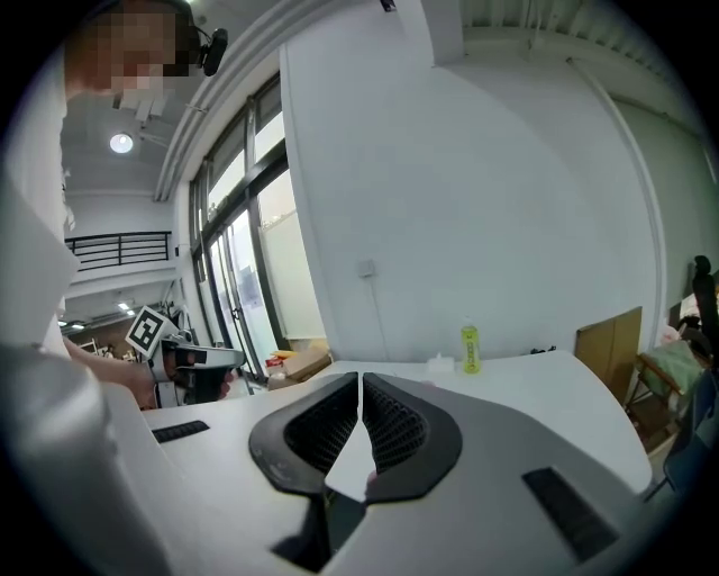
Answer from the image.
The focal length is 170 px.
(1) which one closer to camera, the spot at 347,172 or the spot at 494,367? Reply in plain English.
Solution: The spot at 494,367 is closer.
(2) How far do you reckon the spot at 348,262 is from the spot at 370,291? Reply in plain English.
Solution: Just about 19.6 centimetres.
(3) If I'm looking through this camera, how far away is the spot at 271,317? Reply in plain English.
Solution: Roughly 162.8 centimetres.
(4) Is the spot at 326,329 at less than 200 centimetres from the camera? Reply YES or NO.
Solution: YES.
